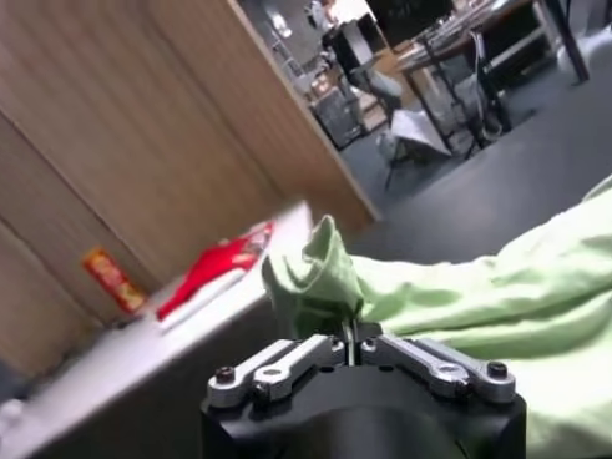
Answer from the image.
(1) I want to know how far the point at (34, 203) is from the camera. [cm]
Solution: 144.4 cm
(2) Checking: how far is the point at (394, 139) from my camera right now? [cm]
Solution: 370.9 cm
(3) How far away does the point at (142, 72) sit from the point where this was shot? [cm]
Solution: 127.5 cm
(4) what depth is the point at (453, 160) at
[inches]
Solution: 116.8 in
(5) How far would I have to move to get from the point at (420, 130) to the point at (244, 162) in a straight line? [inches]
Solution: 85.8 in
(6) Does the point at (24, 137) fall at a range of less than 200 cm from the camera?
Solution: yes
